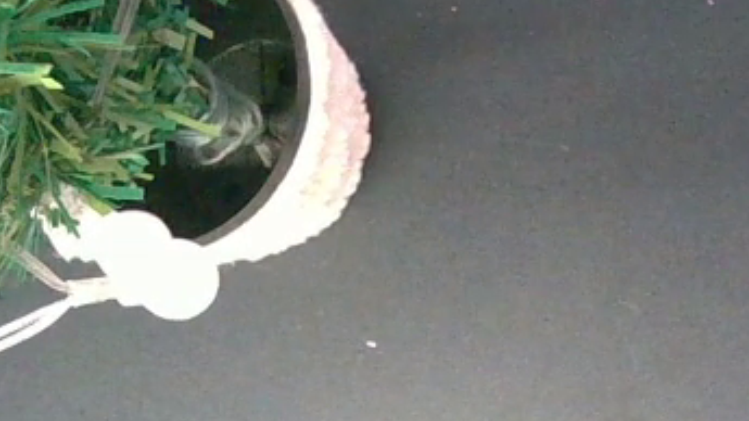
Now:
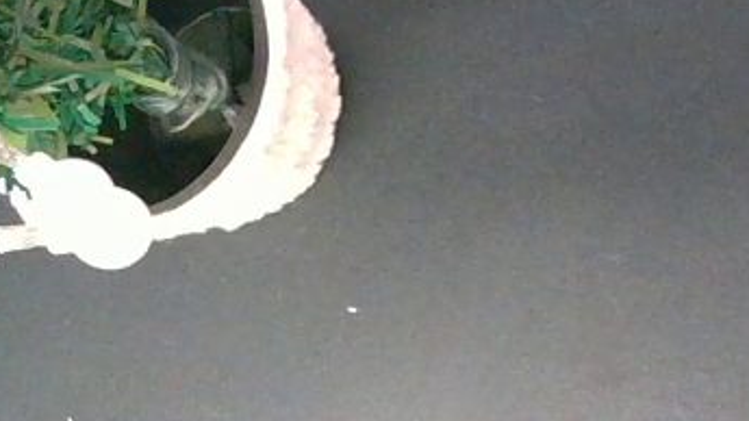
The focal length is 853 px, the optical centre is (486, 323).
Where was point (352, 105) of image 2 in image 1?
[381, 142]
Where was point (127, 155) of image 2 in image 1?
[162, 188]
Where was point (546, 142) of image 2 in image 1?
[570, 190]
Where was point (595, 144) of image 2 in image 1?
[619, 195]
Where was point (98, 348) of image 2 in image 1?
[113, 368]
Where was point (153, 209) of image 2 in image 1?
[188, 245]
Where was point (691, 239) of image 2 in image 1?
[709, 293]
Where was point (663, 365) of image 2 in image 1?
[676, 414]
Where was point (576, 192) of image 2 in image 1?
[598, 240]
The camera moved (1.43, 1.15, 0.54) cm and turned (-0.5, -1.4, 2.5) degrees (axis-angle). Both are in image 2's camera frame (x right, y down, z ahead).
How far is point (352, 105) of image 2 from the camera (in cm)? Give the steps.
Same point in image 1: (381, 142)
Lens distortion: small
With the camera's turn undone = (381, 142) rotated by (0.5, 1.4, -2.5) degrees = (394, 139)
Disparity in x = 394 - 352 = 42 px
Pixels from centre = 394 - 486 = -92 px
Depth = (focal length × move right - pixels from centre × move ahead) / disparity = (853 × 1.43 - (-92) × 0.54) / 42 = (1219.79 - (-49.68)) / 42 = 1269.47 / 42 = 30.2 cm
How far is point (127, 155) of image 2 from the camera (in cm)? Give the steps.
Same point in image 1: (162, 188)
Lens distortion: small
With the camera's turn undone = (162, 188) rotated by (0.5, 1.4, -2.5) degrees = (180, 195)
Disparity in x = 180 - 127 = 53 px
Pixels from centre = 180 - 486 = -306 px
Depth = (focal length × move right - pixels from centre × move ahead) / disparity = (853 × 1.43 - (-306) × 0.54) / 53 = (1219.79 - (-165.24)) / 53 = 1385.03 / 53 = 26.1 cm
